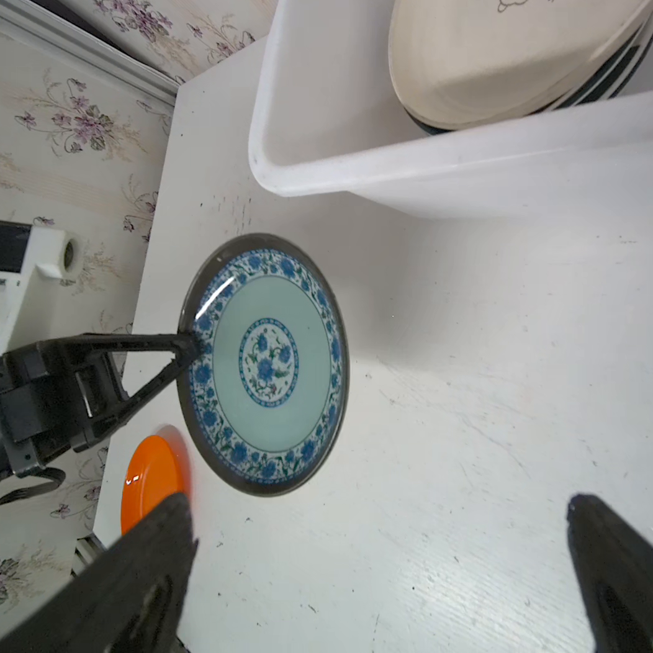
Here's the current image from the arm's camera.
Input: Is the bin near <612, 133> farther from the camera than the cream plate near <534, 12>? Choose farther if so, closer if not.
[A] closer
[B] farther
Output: A
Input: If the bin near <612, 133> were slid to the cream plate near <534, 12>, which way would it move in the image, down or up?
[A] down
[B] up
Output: B
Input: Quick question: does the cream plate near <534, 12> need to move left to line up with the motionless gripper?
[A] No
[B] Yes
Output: B
